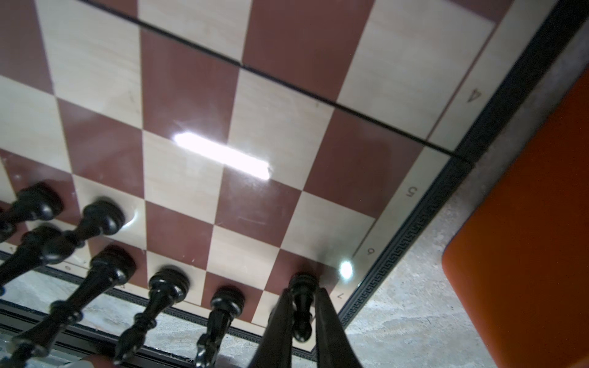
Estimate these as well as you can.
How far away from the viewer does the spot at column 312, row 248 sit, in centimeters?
9.3 centimeters.

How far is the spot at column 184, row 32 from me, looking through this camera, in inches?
2.4 inches.

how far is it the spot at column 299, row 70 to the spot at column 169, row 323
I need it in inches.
8.0 inches.

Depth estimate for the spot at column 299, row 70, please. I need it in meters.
0.062 meters.

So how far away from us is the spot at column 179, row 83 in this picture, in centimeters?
6.7 centimeters.

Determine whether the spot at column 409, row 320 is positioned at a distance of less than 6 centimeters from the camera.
No.

